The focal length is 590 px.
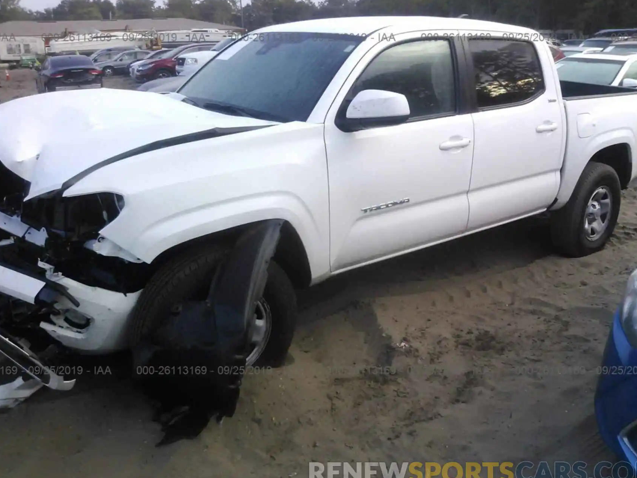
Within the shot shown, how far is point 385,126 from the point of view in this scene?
3.23m

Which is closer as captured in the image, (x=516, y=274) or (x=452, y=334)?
(x=452, y=334)

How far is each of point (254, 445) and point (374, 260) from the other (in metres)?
1.33

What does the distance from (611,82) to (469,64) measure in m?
6.24

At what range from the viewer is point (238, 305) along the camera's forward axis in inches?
101

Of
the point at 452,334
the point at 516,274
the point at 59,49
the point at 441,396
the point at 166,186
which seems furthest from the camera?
the point at 59,49

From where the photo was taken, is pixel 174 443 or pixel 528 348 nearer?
pixel 174 443

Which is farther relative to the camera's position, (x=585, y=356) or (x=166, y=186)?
(x=585, y=356)

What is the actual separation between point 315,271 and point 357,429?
0.86 m

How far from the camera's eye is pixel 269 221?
294cm

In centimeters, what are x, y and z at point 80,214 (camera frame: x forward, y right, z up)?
(257, -103, 11)

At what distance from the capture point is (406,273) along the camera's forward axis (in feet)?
15.3

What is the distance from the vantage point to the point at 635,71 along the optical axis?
9430mm

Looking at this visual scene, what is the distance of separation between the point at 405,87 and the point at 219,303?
187 cm

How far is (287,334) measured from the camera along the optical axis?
3204 mm

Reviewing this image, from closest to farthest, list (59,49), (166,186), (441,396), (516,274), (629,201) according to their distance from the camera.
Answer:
(166,186)
(441,396)
(516,274)
(629,201)
(59,49)

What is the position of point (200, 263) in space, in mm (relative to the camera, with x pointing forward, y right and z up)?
(2777, -551, -116)

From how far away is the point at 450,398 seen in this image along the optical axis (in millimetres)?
3254

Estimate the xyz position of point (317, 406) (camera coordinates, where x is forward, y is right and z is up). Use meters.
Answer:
(3.13, 0.00, -0.88)

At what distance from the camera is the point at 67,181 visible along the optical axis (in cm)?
252

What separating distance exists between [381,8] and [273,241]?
4714cm

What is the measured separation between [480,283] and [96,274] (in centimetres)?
300

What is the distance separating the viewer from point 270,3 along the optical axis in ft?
156
